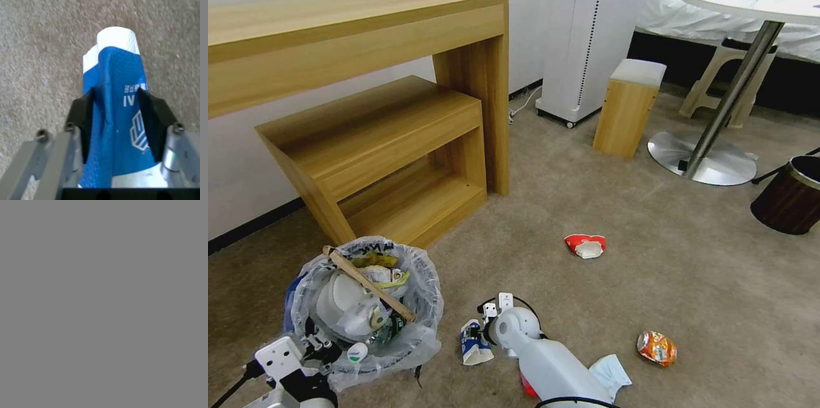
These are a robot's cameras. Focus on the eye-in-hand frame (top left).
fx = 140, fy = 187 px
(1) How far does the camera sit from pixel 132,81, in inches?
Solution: Approximately 5.2 inches.
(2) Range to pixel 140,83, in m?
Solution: Approximately 0.134 metres.
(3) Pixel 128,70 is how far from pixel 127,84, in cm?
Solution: Approximately 1.1 centimetres.
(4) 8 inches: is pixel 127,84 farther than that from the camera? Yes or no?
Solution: No.
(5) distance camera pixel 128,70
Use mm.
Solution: Approximately 132 millimetres.
